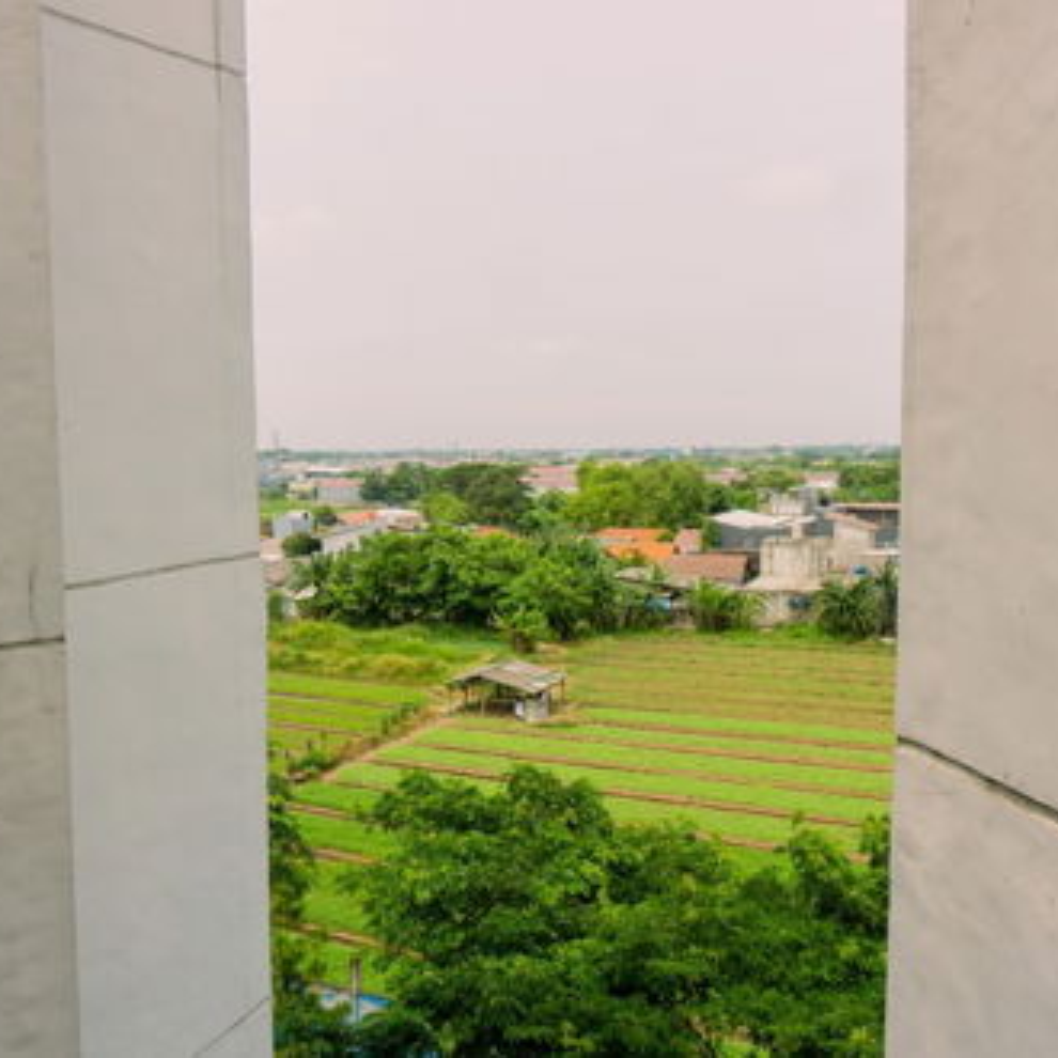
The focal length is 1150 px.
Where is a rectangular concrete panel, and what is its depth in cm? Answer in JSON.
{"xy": [149, 306], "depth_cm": 253.9}
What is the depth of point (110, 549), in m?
2.511
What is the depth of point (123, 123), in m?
2.519
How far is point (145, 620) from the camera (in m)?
2.542
